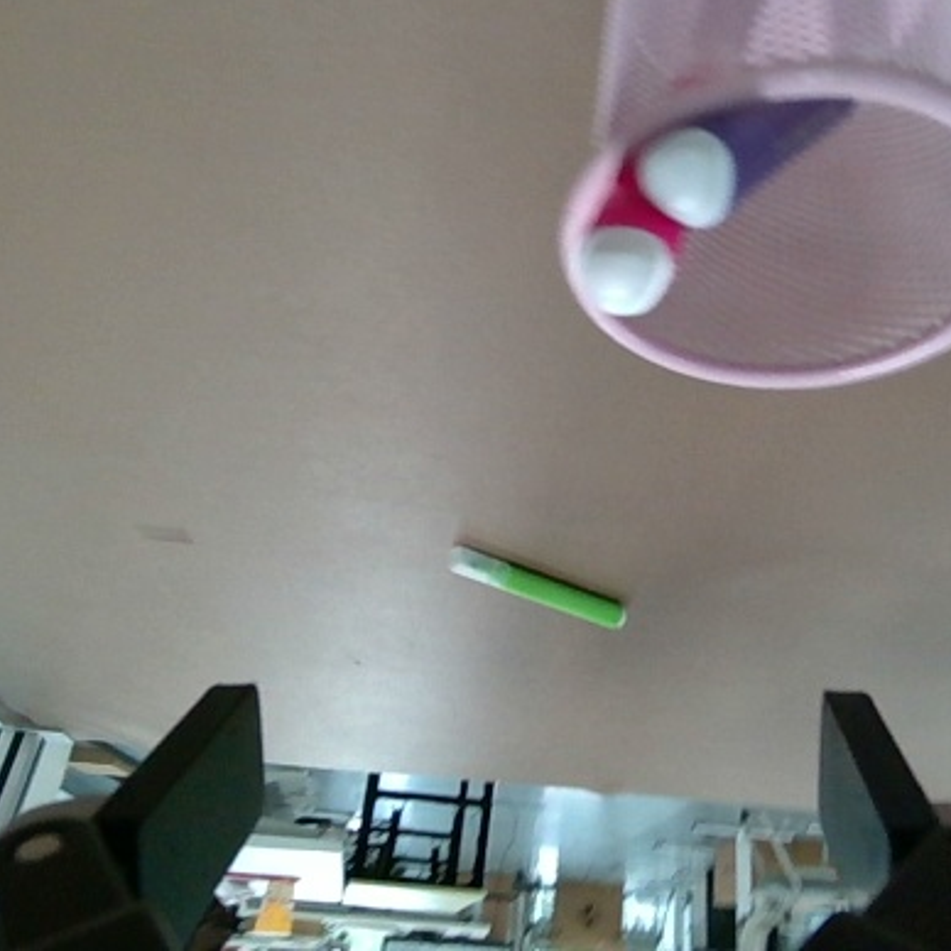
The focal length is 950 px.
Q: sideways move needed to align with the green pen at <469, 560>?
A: 70 mm left
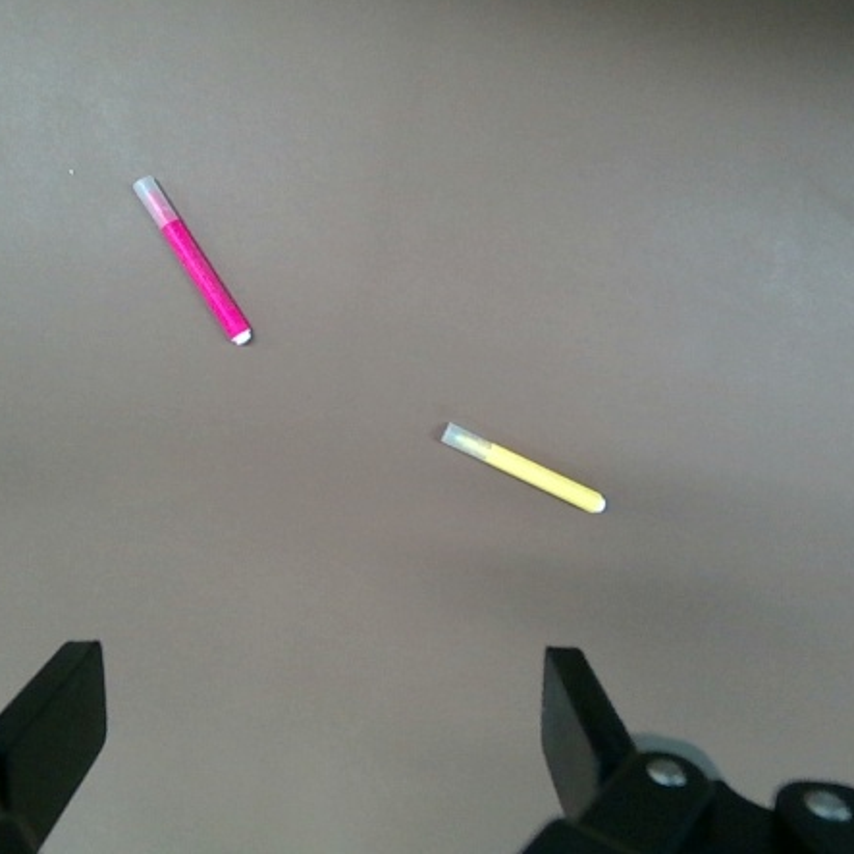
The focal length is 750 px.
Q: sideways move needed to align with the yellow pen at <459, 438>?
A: 73 mm right
